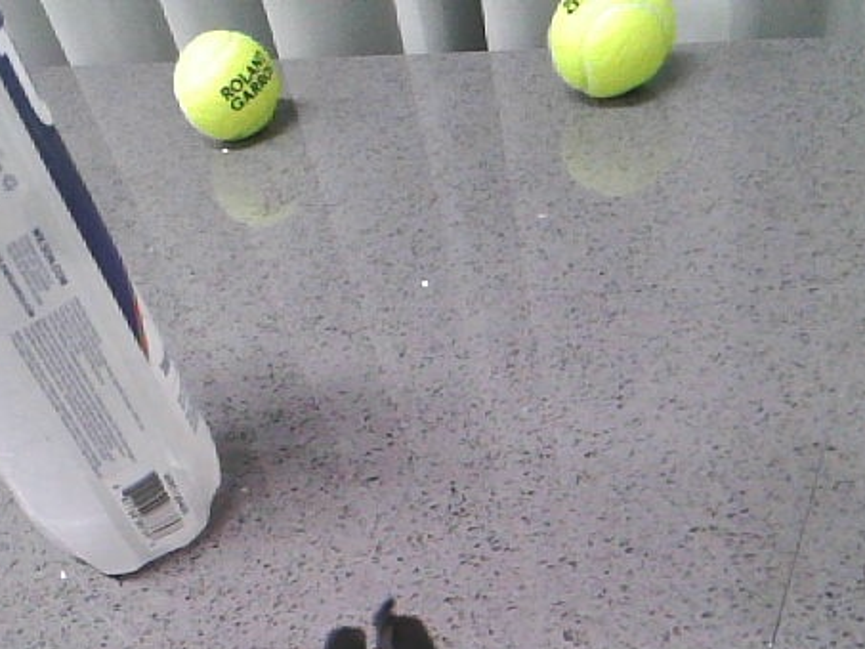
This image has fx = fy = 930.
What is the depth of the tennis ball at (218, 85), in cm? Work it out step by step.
Physical size ≈ 6.6 cm
Edges: (174, 85), (279, 85)
Size in the image = 279 - 174 = 105 px
Distance = focal length × physical size / size in the image = 930 × 6.6 / 105 = 58.5 cm
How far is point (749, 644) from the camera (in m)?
0.26
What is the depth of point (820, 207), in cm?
40.1
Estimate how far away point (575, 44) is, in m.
0.50
